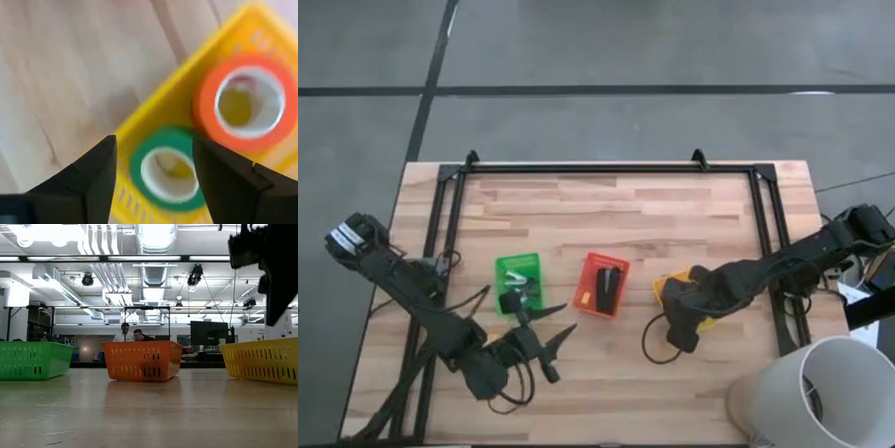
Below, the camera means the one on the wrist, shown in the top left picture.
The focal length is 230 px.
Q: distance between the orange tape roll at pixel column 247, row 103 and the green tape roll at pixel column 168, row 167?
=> About 0.080 m, straight-line.
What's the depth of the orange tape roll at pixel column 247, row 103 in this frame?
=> That's 0.182 m.
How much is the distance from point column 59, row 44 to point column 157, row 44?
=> Straight line: 0.083 m.
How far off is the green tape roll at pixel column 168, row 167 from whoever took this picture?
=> The green tape roll at pixel column 168, row 167 sits about 0.183 m away.
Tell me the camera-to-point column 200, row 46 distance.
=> 0.186 m, roughly.
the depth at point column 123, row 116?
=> Close to 0.193 m.
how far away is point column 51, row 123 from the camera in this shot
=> It's about 0.195 m away.
